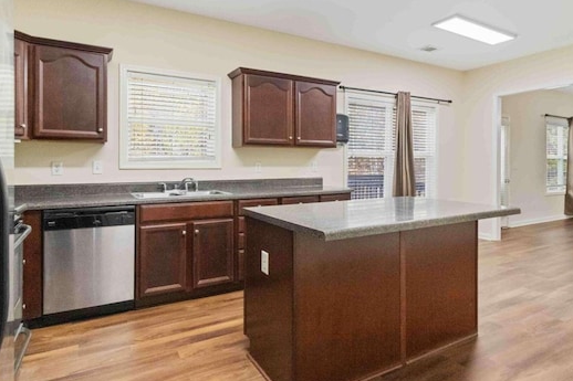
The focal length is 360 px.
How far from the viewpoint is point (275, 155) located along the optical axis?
14.1ft

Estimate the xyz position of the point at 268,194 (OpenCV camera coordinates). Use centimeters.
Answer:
(-18, 4, 355)

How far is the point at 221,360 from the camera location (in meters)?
2.26

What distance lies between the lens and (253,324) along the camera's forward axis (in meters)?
2.24

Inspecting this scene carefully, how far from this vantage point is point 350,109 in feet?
16.1

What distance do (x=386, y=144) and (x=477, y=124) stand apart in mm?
1726

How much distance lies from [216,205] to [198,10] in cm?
203

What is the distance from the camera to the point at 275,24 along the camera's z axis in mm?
4029

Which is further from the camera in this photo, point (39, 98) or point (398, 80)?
point (398, 80)

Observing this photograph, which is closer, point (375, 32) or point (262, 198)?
point (262, 198)

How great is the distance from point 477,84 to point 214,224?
16.2ft

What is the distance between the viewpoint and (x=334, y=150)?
4756 mm

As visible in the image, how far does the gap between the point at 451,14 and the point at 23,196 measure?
441 centimetres

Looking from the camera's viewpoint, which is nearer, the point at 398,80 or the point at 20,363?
the point at 20,363

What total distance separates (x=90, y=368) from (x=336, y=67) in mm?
4101

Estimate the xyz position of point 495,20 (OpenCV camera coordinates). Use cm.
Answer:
(226, -185, 395)

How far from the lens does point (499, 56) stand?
5.25 meters

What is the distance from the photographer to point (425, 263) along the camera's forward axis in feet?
7.50

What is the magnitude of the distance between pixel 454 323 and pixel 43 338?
110 inches

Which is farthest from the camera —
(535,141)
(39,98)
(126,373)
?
(535,141)

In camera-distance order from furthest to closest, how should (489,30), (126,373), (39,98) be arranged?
(489,30), (39,98), (126,373)

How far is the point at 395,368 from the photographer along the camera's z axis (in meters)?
2.17

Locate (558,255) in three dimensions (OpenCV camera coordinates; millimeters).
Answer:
(3482, 832, 4771)
